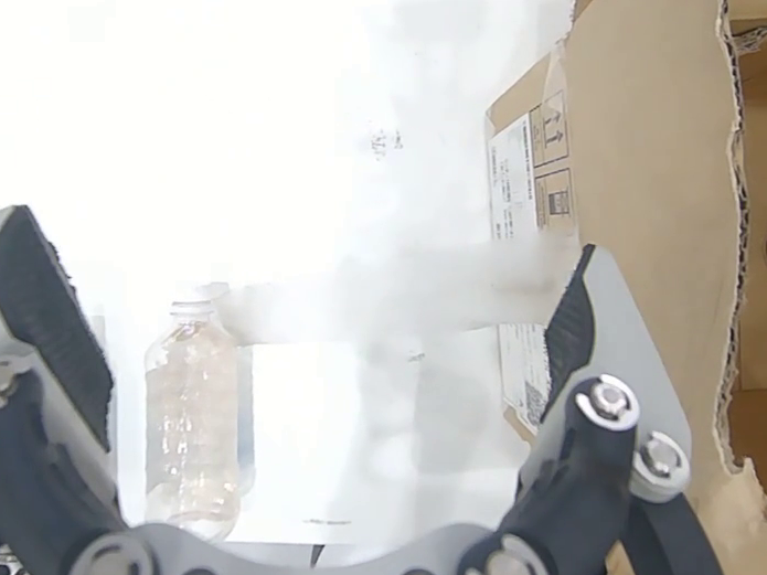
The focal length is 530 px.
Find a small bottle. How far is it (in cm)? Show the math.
Position in the image: (194, 471)
Endpoints: (147, 413), (238, 412)
Size in pixels = sqrt((238 - 147)**2 + (413 - 412)**2) = 91 px
Physical size ~ 6.5 cm
Distance = focal length * physical size / size in pixels = 530 * 6.5 / 91 = 37.9 cm
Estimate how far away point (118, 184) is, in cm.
42.3
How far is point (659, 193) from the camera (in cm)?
16.8
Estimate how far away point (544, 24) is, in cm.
40.6
